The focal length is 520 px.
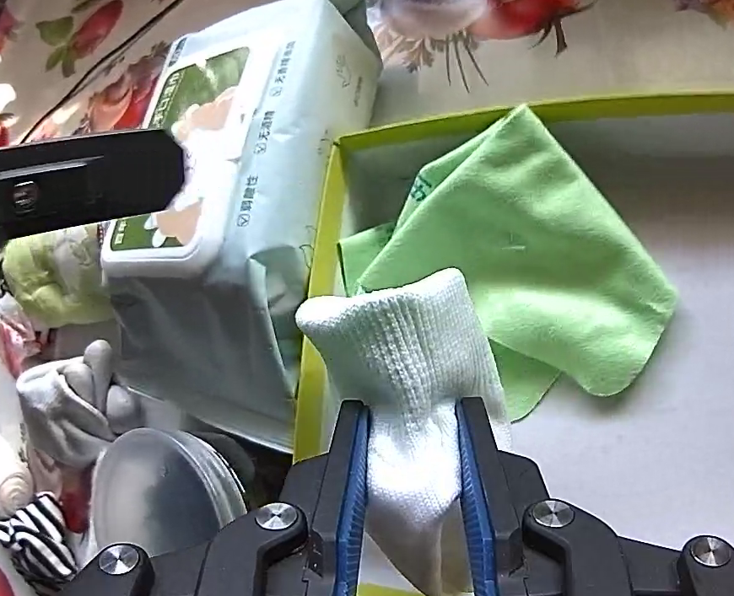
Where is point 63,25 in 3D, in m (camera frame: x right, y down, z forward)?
(-0.317, -0.273, 0.412)

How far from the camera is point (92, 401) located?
8.42 inches

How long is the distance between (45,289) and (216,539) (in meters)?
0.24

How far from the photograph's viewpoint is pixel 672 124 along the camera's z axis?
0.14 meters

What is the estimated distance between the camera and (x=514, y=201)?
15.1 centimetres

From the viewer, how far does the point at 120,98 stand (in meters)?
0.33

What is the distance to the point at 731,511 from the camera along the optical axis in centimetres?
12.2

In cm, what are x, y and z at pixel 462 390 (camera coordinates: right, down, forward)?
(2.2, 2.1, 11.6)

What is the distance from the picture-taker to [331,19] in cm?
17.7

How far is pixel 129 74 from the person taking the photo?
33.3cm

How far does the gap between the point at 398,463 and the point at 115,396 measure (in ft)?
0.54

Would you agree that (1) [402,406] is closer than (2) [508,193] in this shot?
Yes

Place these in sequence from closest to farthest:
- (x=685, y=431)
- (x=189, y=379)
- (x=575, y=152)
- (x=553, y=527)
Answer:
(x=553, y=527), (x=685, y=431), (x=575, y=152), (x=189, y=379)

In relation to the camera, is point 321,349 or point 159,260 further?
point 159,260

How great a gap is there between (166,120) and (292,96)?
0.180 feet

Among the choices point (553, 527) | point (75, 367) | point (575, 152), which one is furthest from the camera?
point (75, 367)

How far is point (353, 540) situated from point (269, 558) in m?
0.01

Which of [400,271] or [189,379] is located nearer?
[400,271]

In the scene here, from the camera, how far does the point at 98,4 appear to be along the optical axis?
1.339 ft

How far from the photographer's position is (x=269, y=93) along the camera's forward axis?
0.16 m

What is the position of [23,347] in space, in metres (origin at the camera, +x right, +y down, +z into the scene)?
(-0.201, 0.030, 0.254)

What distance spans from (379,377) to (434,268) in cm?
6.1

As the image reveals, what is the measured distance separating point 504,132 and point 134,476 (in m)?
0.16
